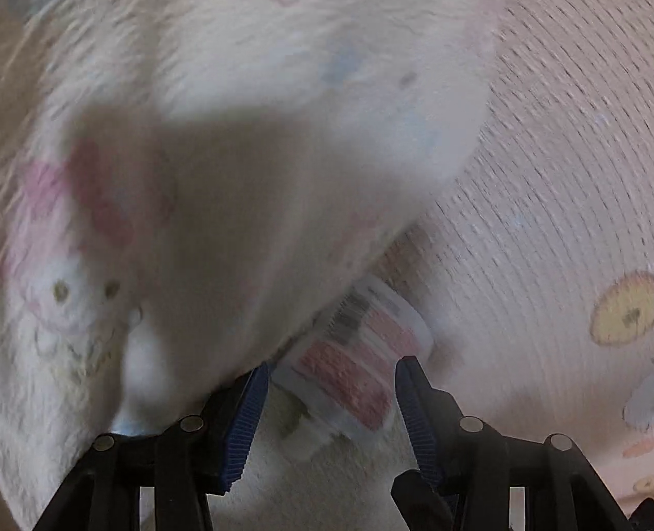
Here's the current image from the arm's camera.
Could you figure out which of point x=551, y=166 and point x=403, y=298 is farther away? Point x=403, y=298
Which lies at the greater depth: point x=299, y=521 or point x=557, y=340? Point x=557, y=340
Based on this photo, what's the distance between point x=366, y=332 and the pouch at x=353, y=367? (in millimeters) 18 millimeters
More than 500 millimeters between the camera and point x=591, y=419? Nope
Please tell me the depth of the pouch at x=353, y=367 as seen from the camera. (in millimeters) 142 millimeters
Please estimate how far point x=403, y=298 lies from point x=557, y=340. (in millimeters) 119 millimeters
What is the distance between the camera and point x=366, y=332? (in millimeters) 148 millimeters
